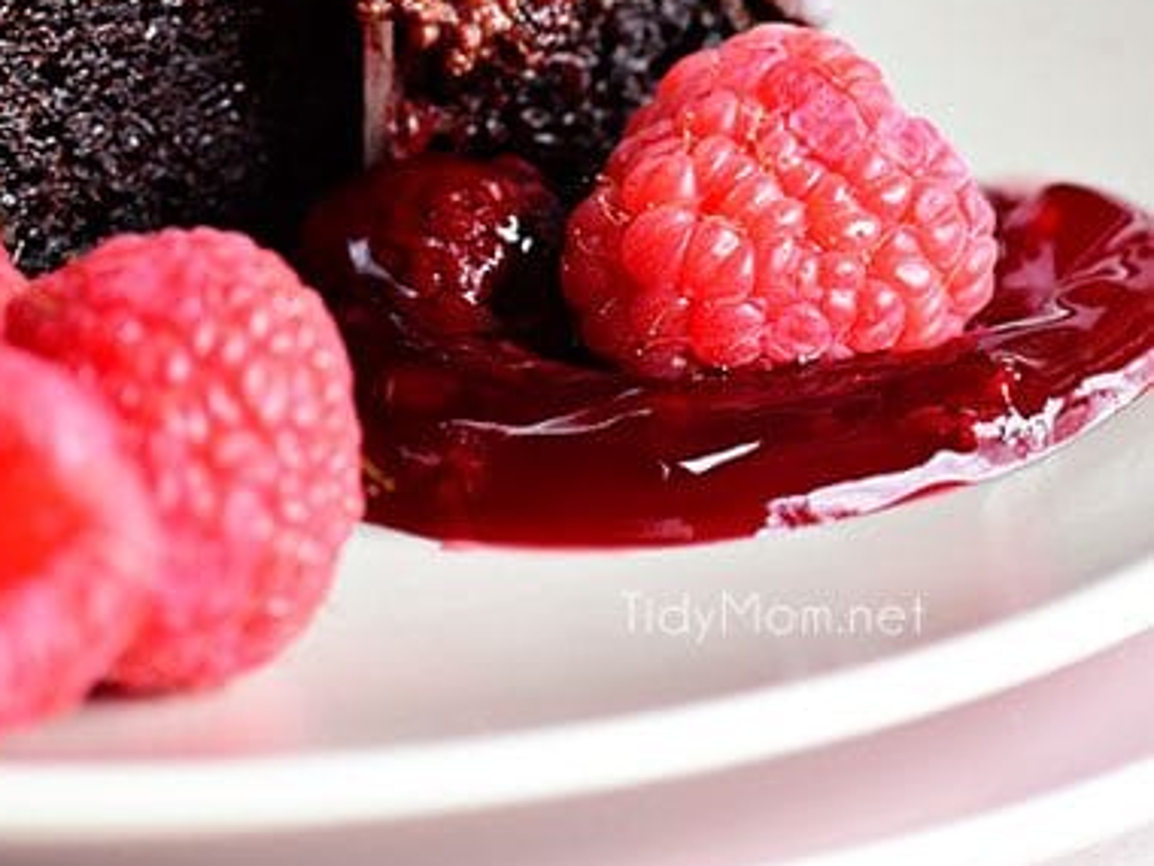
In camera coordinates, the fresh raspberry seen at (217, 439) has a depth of 34cm.
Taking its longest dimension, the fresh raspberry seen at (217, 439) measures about 2cm.
